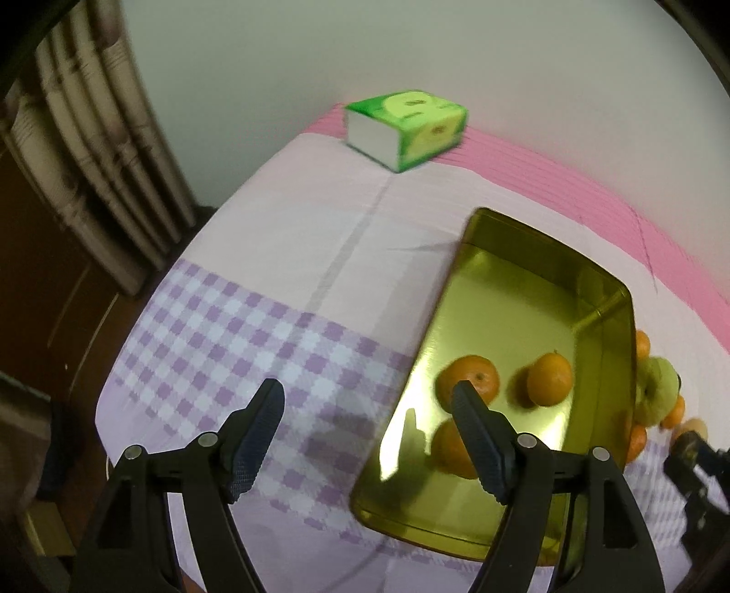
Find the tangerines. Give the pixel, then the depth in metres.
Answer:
(550, 378), 0.157 metres

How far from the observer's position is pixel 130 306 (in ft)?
2.62

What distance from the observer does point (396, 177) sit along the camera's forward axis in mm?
290

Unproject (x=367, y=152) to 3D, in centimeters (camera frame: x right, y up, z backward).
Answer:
(0.1, 19.1, -30.4)

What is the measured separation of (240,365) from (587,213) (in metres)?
0.45

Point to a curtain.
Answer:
(82, 136)

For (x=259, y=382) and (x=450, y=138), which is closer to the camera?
(x=259, y=382)

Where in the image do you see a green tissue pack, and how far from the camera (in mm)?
(408, 127), 246 mm

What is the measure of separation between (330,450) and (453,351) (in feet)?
0.36

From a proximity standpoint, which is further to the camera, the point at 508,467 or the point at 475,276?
the point at 475,276

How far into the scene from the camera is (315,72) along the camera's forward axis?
0.36 metres

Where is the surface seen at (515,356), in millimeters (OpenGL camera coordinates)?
(118, -37, -197)

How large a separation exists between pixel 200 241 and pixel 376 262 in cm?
18.2

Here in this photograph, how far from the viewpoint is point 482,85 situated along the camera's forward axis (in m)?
0.29

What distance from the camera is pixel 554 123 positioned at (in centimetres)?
28.5

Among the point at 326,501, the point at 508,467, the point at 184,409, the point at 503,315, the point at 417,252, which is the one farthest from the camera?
the point at 417,252

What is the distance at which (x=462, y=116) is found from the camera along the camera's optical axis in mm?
283

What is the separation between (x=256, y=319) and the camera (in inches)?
8.19

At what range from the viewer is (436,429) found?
0.17 m

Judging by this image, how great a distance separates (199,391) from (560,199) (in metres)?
0.46
